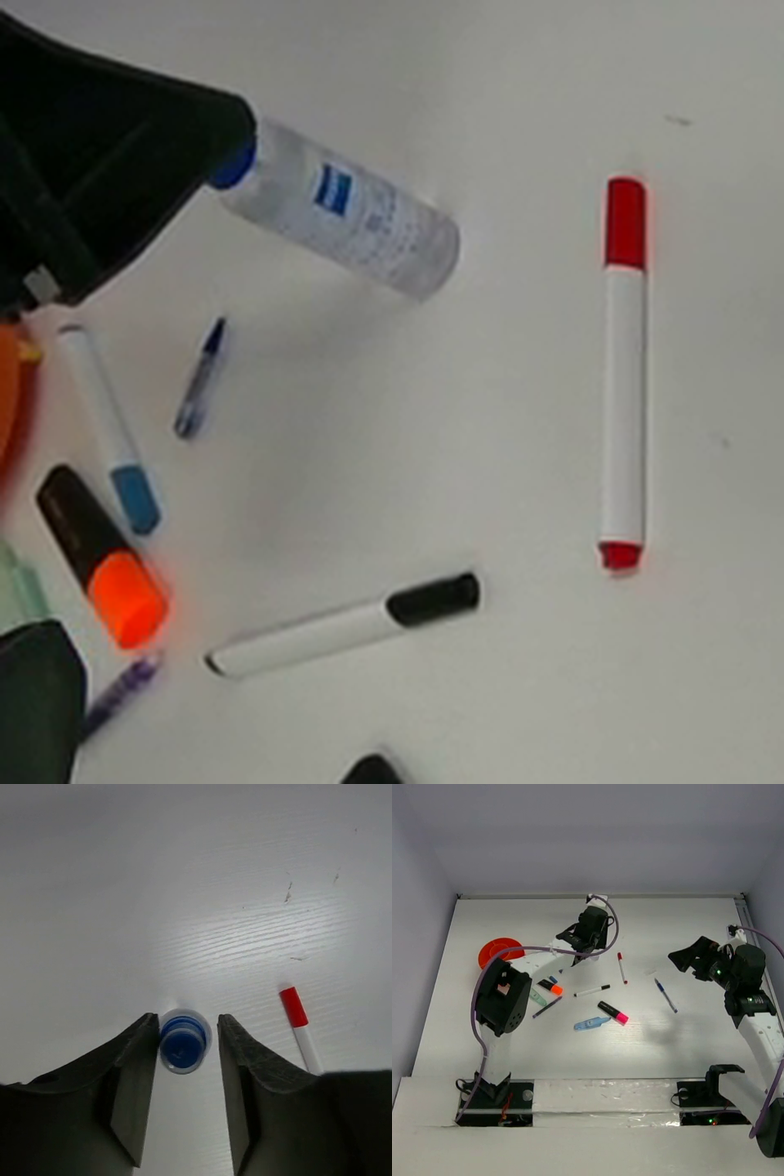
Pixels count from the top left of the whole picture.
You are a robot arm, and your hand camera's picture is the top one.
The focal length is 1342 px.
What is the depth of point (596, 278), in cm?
42.2
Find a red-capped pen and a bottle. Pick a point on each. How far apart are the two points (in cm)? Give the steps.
Red-capped pen: pixel (620, 366), depth ~ 40.3 cm
Bottle: pixel (350, 214), depth ~ 42.6 cm
Difference in the image plane ~ 9.8 cm
Depth difference = 42.6 - 40.3 = 2.3 cm
Total distance = sqrt(difference in the image plane**2 + depth difference**2) = sqrt(9.8**2 + 2.3**2) = 10.1 cm
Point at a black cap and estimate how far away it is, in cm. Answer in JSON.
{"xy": [434, 602], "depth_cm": 42.4}
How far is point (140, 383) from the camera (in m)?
0.567
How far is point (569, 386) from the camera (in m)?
0.419
